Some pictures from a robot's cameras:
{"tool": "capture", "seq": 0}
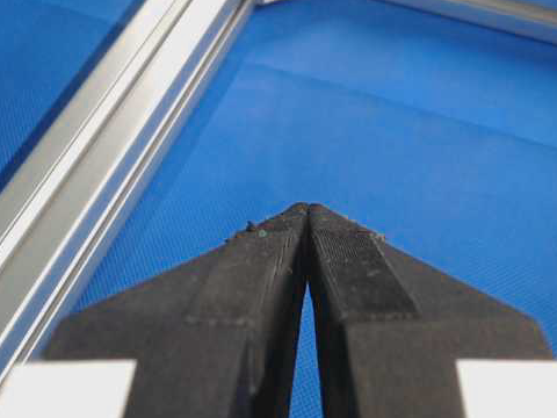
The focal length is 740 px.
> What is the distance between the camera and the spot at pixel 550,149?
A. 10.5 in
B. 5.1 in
A. 10.5 in
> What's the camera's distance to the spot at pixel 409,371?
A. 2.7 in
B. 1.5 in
A. 2.7 in
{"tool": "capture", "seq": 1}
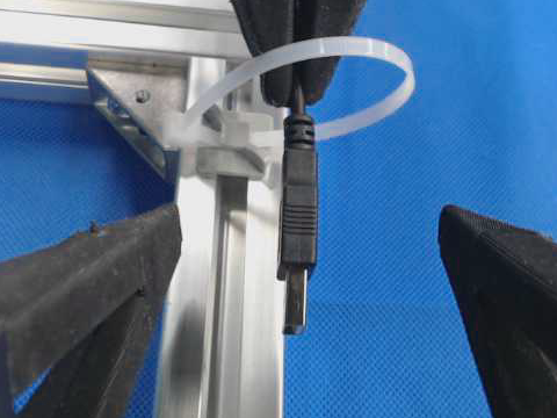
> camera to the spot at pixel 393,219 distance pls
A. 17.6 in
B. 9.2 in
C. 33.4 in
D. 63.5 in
B. 9.2 in
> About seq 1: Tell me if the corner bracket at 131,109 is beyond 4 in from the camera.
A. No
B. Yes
B. Yes
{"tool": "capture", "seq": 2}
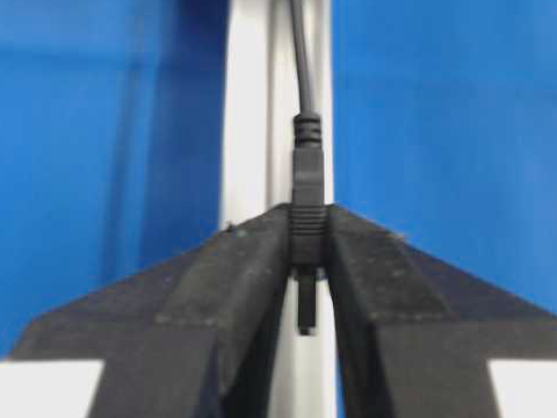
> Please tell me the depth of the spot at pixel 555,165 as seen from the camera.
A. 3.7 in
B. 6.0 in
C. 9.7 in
C. 9.7 in
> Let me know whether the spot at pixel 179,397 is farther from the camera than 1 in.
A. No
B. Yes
B. Yes
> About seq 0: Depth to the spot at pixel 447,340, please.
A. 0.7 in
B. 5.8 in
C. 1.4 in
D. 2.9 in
D. 2.9 in
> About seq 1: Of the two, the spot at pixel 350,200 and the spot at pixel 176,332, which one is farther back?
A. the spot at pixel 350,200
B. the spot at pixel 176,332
A. the spot at pixel 350,200
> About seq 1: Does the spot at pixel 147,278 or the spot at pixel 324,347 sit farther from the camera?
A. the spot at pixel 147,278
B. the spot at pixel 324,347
B. the spot at pixel 324,347
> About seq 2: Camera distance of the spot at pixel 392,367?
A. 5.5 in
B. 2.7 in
B. 2.7 in
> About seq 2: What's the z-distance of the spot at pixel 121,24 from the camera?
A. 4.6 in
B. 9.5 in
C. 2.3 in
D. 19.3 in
B. 9.5 in
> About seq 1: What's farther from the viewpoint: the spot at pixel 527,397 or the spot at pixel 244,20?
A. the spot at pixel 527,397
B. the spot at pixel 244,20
B. the spot at pixel 244,20
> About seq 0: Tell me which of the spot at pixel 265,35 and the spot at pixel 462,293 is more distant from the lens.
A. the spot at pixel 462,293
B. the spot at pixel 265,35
B. the spot at pixel 265,35
